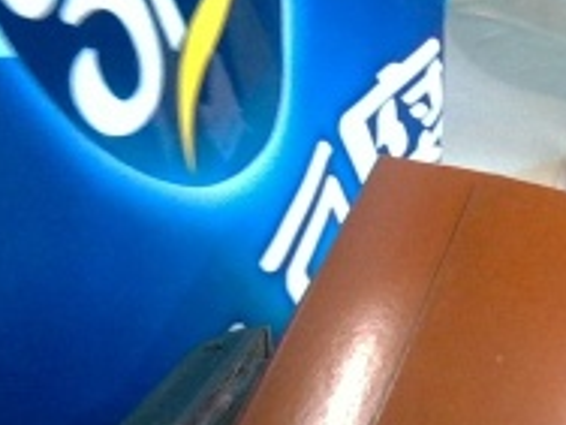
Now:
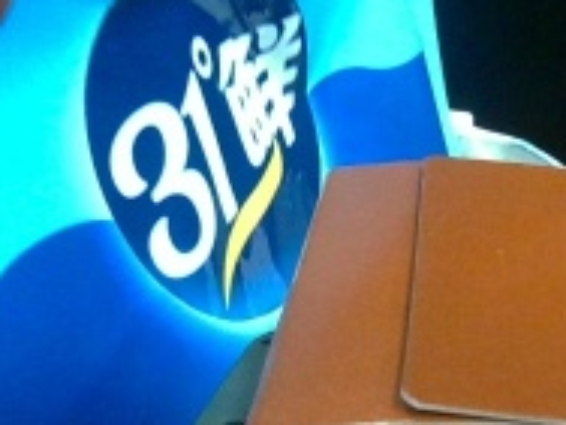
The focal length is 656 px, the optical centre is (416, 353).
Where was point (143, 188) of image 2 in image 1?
[48, 4]
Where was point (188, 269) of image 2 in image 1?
[131, 124]
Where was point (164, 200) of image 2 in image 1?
[82, 21]
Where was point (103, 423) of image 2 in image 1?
[58, 345]
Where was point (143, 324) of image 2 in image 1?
[85, 206]
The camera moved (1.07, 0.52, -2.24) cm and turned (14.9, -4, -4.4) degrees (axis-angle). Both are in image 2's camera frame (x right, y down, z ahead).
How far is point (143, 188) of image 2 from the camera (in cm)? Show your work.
In image 1: (48, 4)
Lens distortion: small
Corrected for the turn = (48, 4) rotated by (-14.9, 4, 4.4) degrees = (156, 186)
Parallax in x = 156 - 143 = 13 px
Pixels from centre = 156 - 416 = -260 px
Depth = (focal length * move right - pixels from centre * move ahead) / parallax = (656 * 1.07 - (-260) * (-2.24)) / 13 = (701.92 - 582.4) / 13 = 119.52 / 13 = 9.2 cm
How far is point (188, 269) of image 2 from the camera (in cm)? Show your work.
In image 1: (131, 124)
Lens distortion: small
Corrected for the turn = (131, 124) rotated by (-14.9, 4, 4.4) degrees = (209, 289)
Parallax in x = 209 - 188 = 21 px
Pixels from centre = 209 - 416 = -207 px
Depth = (focal length * move right - pixels from centre * move ahead) / parallax = (656 * 1.07 - (-207) * (-2.24)) / 21 = (701.92 - 463.68) / 21 = 238.24 / 21 = 11.3 cm
